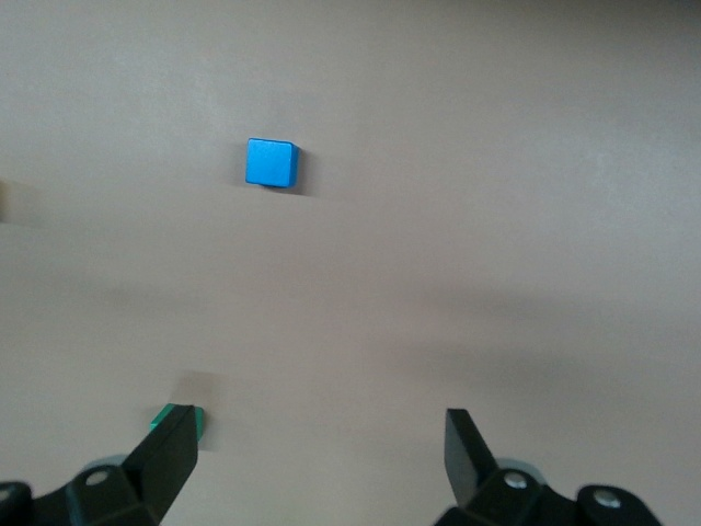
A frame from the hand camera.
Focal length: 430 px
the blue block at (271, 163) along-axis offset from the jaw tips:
0.321 m.
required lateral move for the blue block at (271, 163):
Left.
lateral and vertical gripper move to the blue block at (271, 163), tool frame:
0.077 m left; 0.135 m up.
